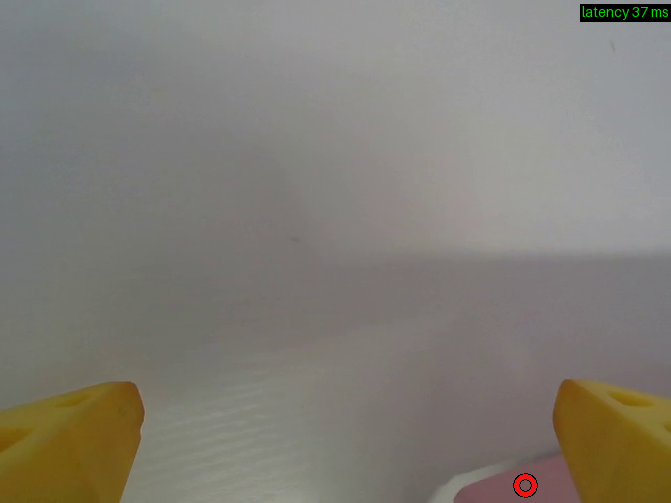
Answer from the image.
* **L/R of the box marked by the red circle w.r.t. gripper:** right
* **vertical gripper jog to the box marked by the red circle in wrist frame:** down: 8.2 cm
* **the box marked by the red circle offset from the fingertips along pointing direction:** 3.7 cm
